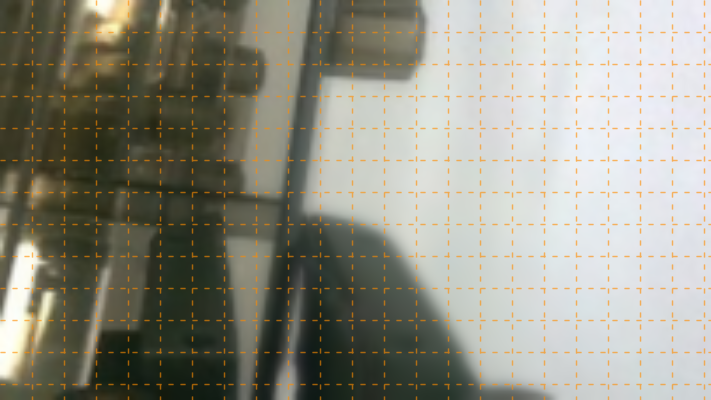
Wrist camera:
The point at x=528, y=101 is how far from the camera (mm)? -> 199 millimeters
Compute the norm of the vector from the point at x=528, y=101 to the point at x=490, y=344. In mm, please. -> 55 millimeters
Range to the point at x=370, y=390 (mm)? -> 76 millimeters
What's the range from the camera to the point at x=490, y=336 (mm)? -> 185 millimeters
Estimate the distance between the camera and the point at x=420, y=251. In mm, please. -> 188 millimeters
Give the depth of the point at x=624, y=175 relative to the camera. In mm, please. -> 196 millimeters
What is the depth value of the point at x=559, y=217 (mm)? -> 192 millimeters
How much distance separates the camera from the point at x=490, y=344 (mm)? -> 184 millimeters
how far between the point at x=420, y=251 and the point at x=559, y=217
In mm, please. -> 30 millimeters
